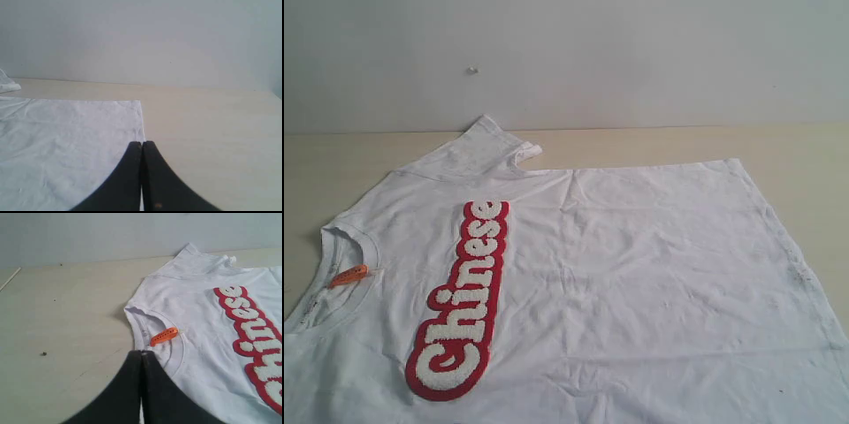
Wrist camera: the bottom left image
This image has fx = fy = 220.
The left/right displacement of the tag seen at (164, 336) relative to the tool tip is 3.8 cm right.
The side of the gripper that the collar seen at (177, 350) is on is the right.
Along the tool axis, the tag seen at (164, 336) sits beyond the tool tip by 21.8 cm.
